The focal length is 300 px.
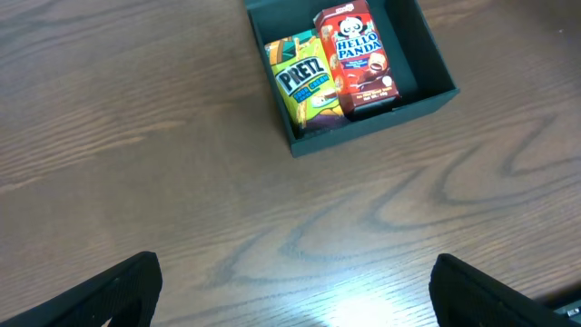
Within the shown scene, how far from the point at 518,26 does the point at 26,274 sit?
769 mm

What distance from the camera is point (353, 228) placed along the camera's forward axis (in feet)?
1.262

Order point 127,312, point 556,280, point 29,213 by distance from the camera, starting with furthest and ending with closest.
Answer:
1. point 29,213
2. point 556,280
3. point 127,312

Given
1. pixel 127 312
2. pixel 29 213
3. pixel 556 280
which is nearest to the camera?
pixel 127 312

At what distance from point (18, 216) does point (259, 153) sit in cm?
34.9

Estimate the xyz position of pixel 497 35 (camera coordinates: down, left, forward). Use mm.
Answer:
(-185, -294, 421)

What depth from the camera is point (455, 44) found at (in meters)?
0.422

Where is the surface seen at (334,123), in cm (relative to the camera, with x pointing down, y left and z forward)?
(-5.0, -5.2, 37.2)

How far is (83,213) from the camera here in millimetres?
405

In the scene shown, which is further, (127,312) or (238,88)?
(238,88)

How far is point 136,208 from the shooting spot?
1.322 feet

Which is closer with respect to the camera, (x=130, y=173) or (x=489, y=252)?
(x=489, y=252)

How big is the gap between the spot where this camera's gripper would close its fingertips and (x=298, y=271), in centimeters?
30.2

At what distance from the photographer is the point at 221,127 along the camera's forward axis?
417 mm

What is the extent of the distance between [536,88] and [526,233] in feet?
0.656

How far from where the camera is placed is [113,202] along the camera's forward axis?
40.6cm

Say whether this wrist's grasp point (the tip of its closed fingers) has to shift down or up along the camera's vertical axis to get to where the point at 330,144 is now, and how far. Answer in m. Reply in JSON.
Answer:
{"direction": "up", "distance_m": 0.059}

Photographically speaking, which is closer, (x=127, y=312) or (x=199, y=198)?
(x=127, y=312)

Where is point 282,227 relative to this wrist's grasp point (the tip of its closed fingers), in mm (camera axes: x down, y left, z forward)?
(50, 13, 294)

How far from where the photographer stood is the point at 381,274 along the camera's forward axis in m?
0.373

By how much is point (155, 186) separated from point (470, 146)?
433 millimetres

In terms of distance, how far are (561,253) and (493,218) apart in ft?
0.293

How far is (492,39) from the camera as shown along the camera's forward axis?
16.54 inches

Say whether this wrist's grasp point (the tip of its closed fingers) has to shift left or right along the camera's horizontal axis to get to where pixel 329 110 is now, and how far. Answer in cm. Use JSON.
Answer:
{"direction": "right", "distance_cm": 4.6}

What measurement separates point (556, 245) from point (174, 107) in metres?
0.540

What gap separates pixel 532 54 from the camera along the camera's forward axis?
41.3 cm

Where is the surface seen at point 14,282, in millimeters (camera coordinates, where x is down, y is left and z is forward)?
(160, 374, 393)
